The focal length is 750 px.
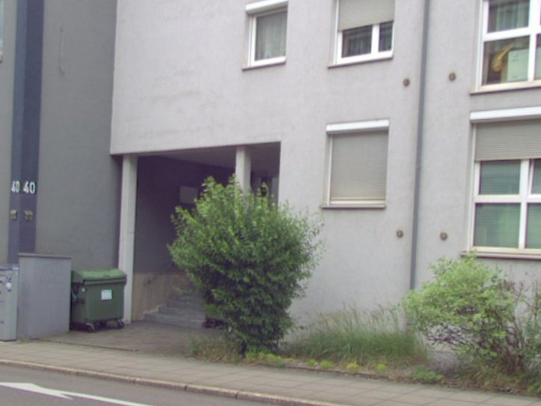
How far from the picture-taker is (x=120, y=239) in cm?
1902

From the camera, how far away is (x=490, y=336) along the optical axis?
10256mm

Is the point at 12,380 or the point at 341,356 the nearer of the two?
the point at 12,380

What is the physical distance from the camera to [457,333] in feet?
35.1

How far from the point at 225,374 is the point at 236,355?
4.59 ft

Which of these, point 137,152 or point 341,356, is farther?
point 137,152

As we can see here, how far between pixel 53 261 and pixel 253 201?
6351mm

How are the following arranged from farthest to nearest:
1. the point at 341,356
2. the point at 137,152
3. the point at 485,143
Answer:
the point at 137,152 > the point at 485,143 > the point at 341,356

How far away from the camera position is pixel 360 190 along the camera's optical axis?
48.2ft

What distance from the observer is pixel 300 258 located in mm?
13206

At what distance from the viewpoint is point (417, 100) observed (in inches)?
548

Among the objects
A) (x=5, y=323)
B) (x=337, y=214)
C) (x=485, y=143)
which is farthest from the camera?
(x=5, y=323)

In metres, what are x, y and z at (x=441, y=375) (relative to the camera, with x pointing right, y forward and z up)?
(2.39, 10.44, -2.35)

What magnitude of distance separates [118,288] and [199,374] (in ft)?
22.1

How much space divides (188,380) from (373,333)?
3158mm

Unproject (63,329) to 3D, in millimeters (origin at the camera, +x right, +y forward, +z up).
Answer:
(-4865, 17089, -2889)

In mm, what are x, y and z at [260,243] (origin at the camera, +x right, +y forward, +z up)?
(-182, 12363, -666)

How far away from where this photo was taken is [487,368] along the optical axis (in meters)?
10.4

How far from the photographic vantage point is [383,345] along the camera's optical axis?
12.1m

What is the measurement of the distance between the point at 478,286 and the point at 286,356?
3724 millimetres

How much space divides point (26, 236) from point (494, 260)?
34.1 ft

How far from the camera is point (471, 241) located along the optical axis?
13.2 meters

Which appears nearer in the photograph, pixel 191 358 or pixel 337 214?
pixel 191 358
